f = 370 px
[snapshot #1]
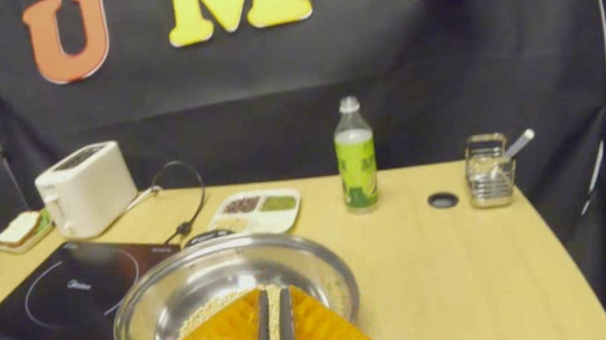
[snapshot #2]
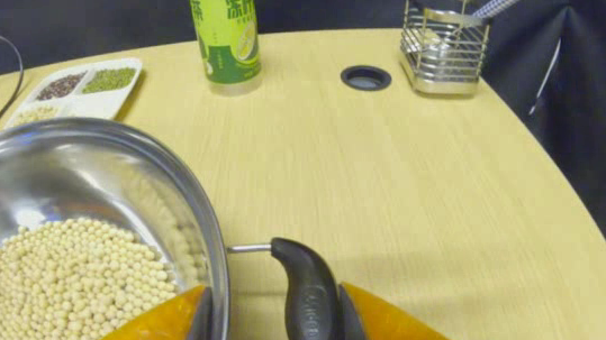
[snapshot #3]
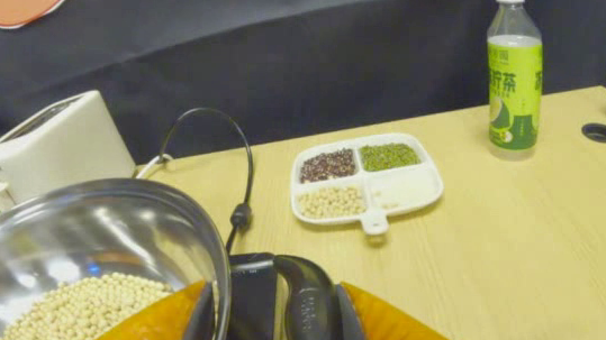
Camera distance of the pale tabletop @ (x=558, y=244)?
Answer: 25.9 cm
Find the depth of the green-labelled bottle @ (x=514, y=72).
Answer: 32.0 cm
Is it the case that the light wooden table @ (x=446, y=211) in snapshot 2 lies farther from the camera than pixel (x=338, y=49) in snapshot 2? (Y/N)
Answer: N
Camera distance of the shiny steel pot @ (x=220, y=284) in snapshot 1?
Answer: 44.3 cm
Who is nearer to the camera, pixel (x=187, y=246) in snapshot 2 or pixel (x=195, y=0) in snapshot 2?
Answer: pixel (x=187, y=246) in snapshot 2
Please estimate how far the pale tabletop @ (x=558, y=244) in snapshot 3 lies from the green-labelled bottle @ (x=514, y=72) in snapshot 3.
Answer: 19.9 cm
